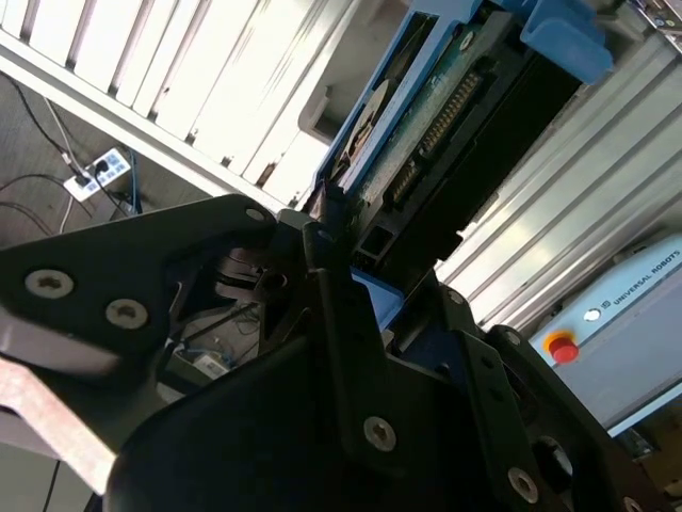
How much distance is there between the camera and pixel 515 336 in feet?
0.401

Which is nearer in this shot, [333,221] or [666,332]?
[333,221]

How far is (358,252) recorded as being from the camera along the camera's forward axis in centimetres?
12.4

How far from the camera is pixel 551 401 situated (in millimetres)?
103

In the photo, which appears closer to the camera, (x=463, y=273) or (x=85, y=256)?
(x=85, y=256)

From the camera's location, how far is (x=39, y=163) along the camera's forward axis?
1.315 m

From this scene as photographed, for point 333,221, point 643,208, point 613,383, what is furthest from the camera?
point 613,383

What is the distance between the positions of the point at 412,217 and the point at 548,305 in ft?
1.513

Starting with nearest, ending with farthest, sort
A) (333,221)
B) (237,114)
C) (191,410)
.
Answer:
(191,410), (333,221), (237,114)

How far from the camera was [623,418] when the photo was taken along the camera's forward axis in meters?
0.570

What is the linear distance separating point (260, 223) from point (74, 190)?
1.483 meters

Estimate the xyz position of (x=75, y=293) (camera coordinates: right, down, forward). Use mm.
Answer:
(-42, 6, 67)

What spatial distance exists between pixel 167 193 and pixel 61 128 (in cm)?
35.1

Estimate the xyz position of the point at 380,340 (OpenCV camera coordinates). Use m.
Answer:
(0.008, 0.018, 0.086)

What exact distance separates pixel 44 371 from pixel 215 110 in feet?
1.246

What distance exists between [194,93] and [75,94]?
0.379ft

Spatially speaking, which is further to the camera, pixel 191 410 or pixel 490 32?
pixel 490 32

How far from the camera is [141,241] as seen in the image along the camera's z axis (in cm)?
8.4

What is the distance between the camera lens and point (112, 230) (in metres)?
0.082

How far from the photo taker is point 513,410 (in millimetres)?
86

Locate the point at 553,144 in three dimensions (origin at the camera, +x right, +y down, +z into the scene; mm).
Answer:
(209, -107, 409)

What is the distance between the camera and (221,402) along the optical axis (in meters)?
0.065

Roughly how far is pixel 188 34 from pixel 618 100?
0.394m
